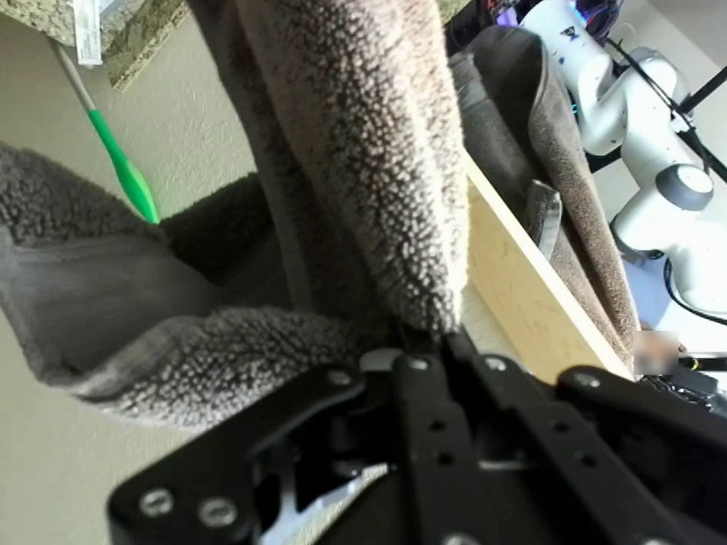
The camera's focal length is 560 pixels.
### What's the camera depth reading for the point at column 80, row 109 (cm)? Just the number.
89.8

### Tell me the distance from the viewpoint to the point at column 684, row 502. Use cm. Just the number.
10.7

### what is distance between the point at column 472, row 241 and the point at column 585, row 325
Use cm. Just the number.
13.0

### How much greater is the camera distance to the point at column 105, row 29 than to the point at column 472, row 241 (cm)? Just the number.
31.2

### Give me the range from the camera to the point at column 107, row 88. Use cm. Just the number.
89.0

